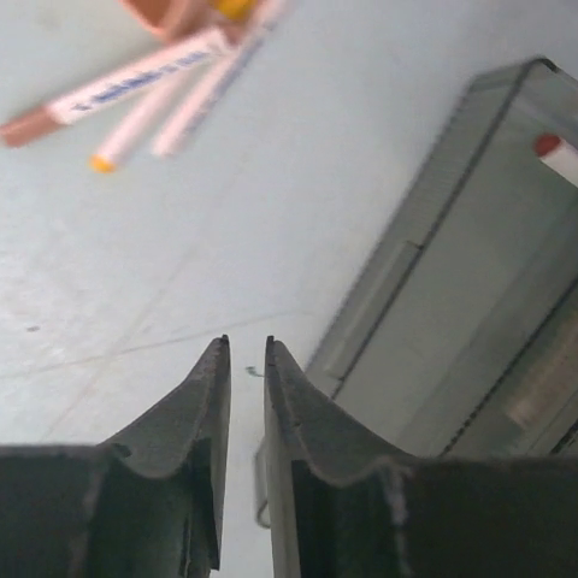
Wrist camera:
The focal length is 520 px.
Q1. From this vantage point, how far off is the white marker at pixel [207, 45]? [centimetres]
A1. approximately 22.3 cm

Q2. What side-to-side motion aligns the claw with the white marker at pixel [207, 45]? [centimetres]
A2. left: 1.7 cm

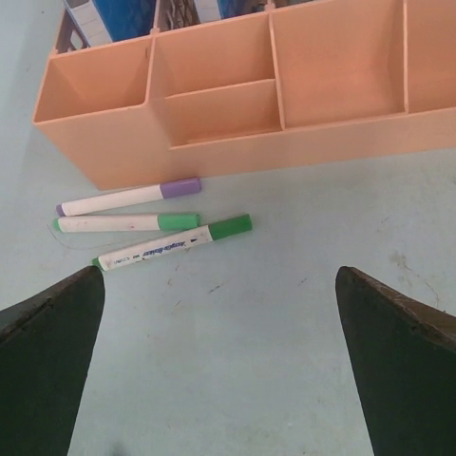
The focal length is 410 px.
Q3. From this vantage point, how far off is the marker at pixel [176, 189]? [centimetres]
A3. approximately 31.7 cm

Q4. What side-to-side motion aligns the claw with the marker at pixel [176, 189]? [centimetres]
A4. left: 3.3 cm

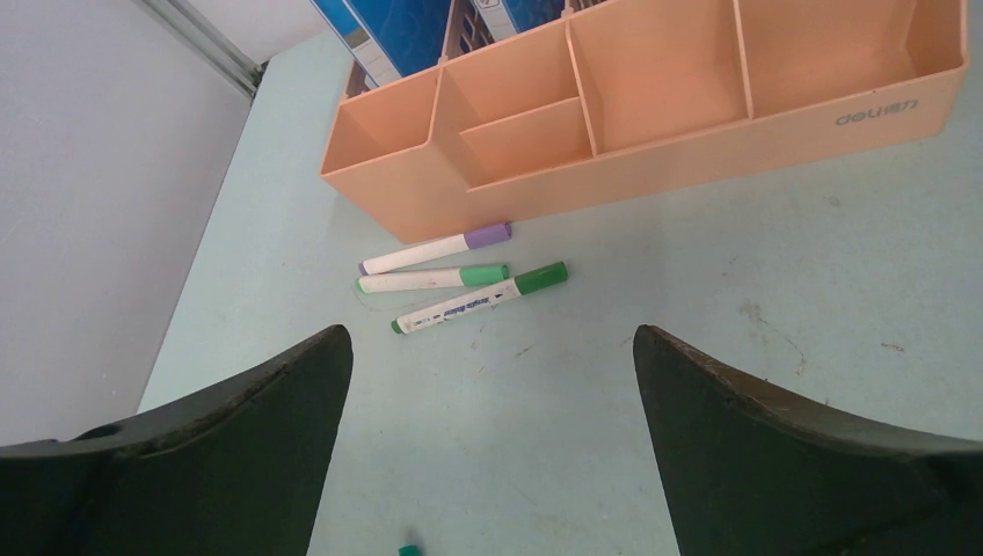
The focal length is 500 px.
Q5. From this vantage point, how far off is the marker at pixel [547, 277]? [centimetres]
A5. approximately 29.8 cm

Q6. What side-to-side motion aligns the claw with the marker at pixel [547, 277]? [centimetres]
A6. right: 3.4 cm

